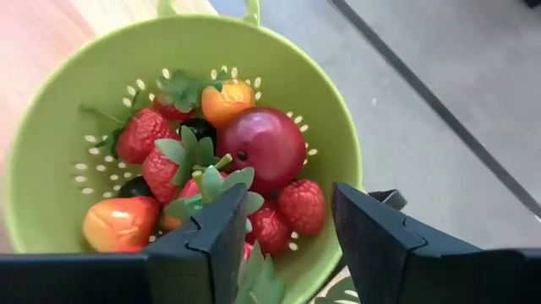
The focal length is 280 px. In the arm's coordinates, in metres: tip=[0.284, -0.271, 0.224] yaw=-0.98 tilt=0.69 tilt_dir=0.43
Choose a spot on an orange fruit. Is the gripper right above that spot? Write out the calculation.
Orange fruit: pixel (224, 104)
Spot straight below the gripper: (283, 205)
Error right in the picture: about -0.031 m
Error up in the picture: about 0.056 m
Picture right, in the arm's axes = (cos(yaw), sin(yaw)) = (cos(-0.98), sin(-0.98)) = (0.557, -0.830)
Picture up, in the arm's axes = (-sin(yaw), cos(yaw)) = (0.830, 0.557)
Move = error right * picture right + error up * picture up = -0.031 * (0.557, -0.830) + 0.056 * (0.830, 0.557) = (0.029, 0.057) m
New position = tip + move = (0.284, -0.271) + (0.029, 0.057) = (0.313, -0.214) m
Distance to move = sqrt(0.029^2 + 0.057^2) = 0.064 m
Lined up (within 0.02 m)? 0.064 >= 0.02, so no
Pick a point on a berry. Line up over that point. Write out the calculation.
Berry: pixel (301, 198)
Spot straight below the gripper: (283, 205)
Error right in the picture: about 0.009 m
Error up in the picture: about 0.004 m
Picture right, in the arm's axes = (cos(yaw), sin(yaw)) = (cos(-0.98), sin(-0.98)) = (0.557, -0.830)
Picture up, in the arm's axes = (-sin(yaw), cos(yaw)) = (0.830, 0.557)
Move = error right * picture right + error up * picture up = 0.009 * (0.557, -0.830) + 0.004 * (0.830, 0.557) = (0.008, -0.005) m
New position = tip + move = (0.284, -0.271) + (0.008, -0.005) = (0.292, -0.276) m
Distance to move = sqrt(0.008^2 + (-0.005)^2) = 0.009 m
Lined up to begin with (within 0.02 m)? 0.009 < 0.02, so yes
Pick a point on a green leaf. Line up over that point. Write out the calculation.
Green leaf: pixel (170, 147)
Spot straight below the gripper: (283, 205)
Error right in the picture: about -0.055 m
Error up in the picture: about 0.025 m
Picture right, in the arm's axes = (cos(yaw), sin(yaw)) = (cos(-0.98), sin(-0.98)) = (0.557, -0.830)
Picture up, in the arm's axes = (-sin(yaw), cos(yaw)) = (0.830, 0.557)
Move = error right * picture right + error up * picture up = -0.055 * (0.557, -0.830) + 0.025 * (0.830, 0.557) = (-0.010, 0.060) m
New position = tip + move = (0.284, -0.271) + (-0.010, 0.060) = (0.274, -0.211) m
Distance to move = sqrt((-0.010)^2 + 0.060^2) = 0.061 m
Lined up to begin with (within 0.02 m)? 0.061 >= 0.02, so no
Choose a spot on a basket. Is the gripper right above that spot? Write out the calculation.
Basket: pixel (64, 174)
Spot straight below the gripper: (283, 205)
Error right in the picture: about -0.106 m
Error up in the picture: about 0.013 m
Picture right, in the arm's axes = (cos(yaw), sin(yaw)) = (cos(-0.98), sin(-0.98)) = (0.557, -0.830)
Picture up, in the arm's axes = (-sin(yaw), cos(yaw)) = (0.830, 0.557)
Move = error right * picture right + error up * picture up = -0.106 * (0.557, -0.830) + 0.013 * (0.830, 0.557) = (-0.048, 0.095) m
New position = tip + move = (0.284, -0.271) + (-0.048, 0.095) = (0.236, -0.176) m
Distance to move = sqrt((-0.048)^2 + 0.095^2) = 0.106 m
Lined up (within 0.02 m)? 0.106 >= 0.02, so no
